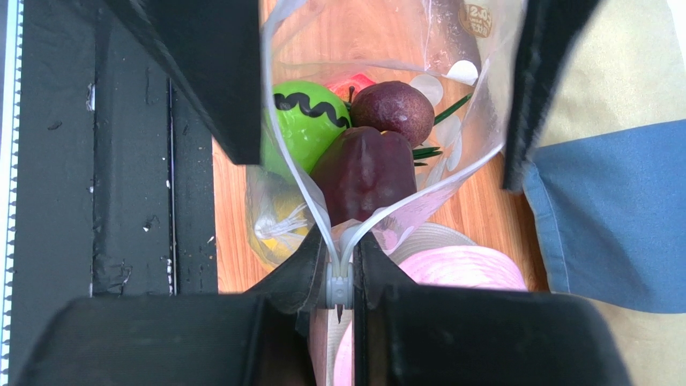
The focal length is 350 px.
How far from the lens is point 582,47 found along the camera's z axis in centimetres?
32.3

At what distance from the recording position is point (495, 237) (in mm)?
411

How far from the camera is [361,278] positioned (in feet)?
0.30

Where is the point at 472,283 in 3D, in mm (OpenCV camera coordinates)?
(107, 73, 274)

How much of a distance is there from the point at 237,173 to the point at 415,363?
0.33 metres

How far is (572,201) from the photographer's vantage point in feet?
1.10

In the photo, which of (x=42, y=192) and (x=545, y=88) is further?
(x=42, y=192)

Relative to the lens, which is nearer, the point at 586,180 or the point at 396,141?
the point at 396,141

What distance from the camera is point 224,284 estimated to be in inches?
12.68

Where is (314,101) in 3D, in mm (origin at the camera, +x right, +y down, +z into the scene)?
(-15, -56, 217)

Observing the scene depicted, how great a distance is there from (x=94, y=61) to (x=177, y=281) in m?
0.22

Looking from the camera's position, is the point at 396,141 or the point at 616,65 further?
the point at 616,65

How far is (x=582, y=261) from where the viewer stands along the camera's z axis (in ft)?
1.13

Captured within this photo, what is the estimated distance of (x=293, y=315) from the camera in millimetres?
43

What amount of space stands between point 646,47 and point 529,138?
35.3cm

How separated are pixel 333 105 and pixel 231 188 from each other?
0.16 m

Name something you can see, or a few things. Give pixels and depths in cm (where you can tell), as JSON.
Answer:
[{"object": "round dark fruit", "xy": [392, 112]}, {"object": "clear dotted bag", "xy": [451, 133]}, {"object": "black squiggle", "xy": [310, 112], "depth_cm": 21.1}, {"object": "long dark purple fruit", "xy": [366, 173], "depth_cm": 18.4}]

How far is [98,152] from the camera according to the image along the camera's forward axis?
30.8cm
